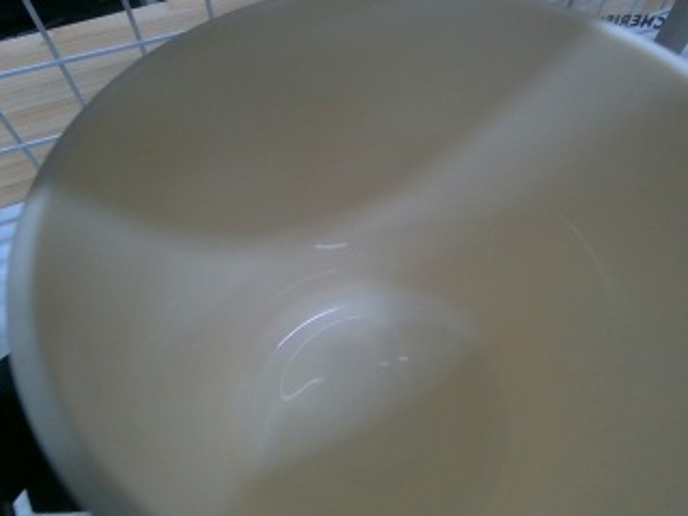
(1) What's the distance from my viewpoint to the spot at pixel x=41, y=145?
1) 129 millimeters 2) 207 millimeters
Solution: 2
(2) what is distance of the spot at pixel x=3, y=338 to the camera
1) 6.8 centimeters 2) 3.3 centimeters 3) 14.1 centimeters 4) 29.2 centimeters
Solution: 3
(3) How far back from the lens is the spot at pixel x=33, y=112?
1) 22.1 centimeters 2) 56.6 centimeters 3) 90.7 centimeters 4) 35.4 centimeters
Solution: 1
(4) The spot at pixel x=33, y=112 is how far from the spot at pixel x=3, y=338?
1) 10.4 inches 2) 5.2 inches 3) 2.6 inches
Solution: 2
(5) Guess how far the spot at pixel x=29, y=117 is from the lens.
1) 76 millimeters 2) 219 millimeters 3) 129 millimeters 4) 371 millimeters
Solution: 2
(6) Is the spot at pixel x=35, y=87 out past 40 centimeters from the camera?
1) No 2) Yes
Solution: 1
